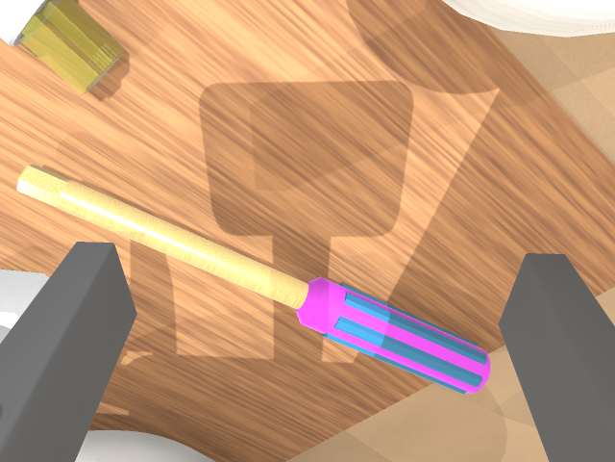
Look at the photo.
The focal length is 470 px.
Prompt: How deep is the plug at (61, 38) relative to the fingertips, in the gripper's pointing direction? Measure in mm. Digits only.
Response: 19

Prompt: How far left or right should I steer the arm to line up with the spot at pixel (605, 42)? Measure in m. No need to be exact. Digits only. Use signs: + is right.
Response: 0.06

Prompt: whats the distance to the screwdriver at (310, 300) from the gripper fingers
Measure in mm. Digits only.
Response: 26

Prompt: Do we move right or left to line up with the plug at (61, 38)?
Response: left

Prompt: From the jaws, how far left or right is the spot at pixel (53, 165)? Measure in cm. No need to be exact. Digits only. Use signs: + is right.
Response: -7

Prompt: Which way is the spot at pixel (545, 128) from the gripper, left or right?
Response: right

